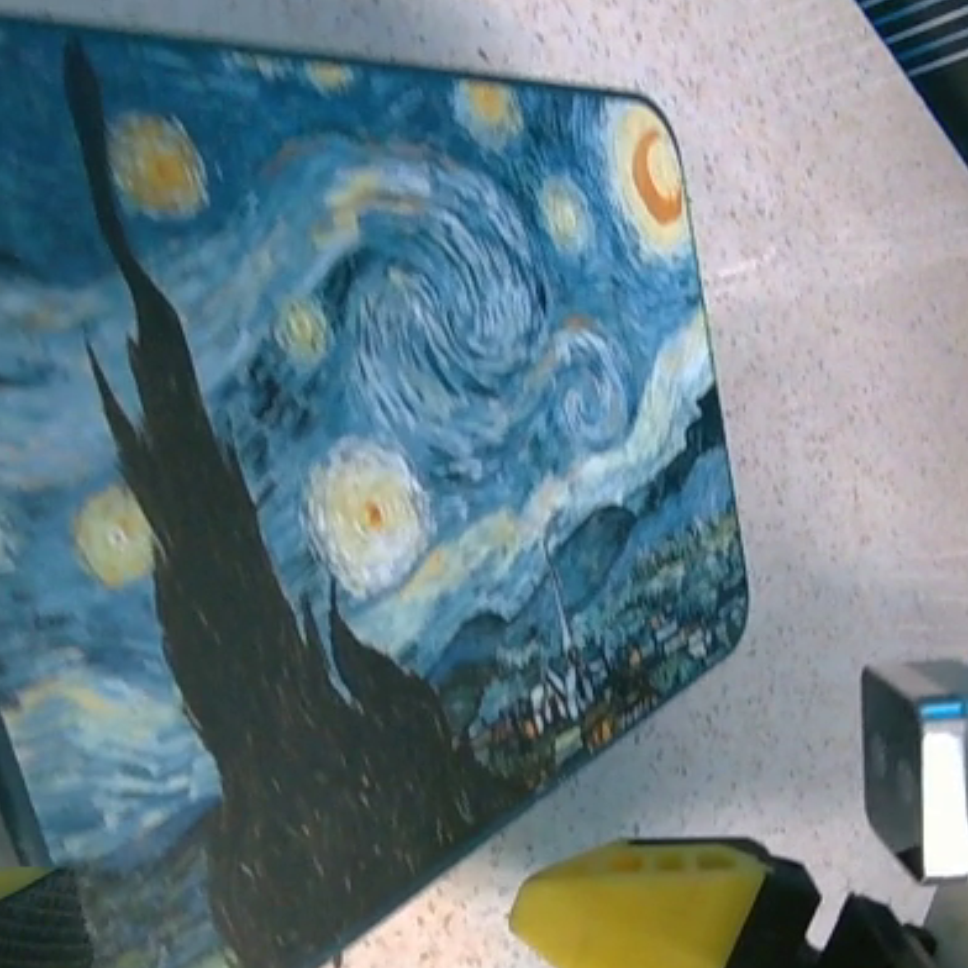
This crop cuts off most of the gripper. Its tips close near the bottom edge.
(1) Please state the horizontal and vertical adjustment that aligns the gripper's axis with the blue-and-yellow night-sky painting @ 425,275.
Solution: Move 2.2 centimetres to the left and 4.4 centimetres up.
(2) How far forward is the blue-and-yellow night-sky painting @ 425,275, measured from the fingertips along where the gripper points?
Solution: It's 9.6 centimetres.
